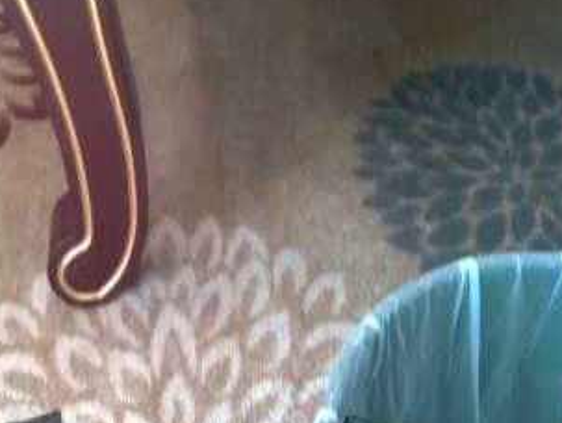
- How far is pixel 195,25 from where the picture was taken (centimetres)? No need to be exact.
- About 91 cm.
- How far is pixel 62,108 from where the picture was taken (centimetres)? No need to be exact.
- About 47 cm.
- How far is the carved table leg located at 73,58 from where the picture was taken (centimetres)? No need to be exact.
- About 45 cm.
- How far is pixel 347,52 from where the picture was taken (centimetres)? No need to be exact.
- About 90 cm.
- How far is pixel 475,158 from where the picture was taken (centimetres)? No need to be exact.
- About 78 cm.
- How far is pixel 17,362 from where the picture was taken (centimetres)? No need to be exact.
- About 53 cm.
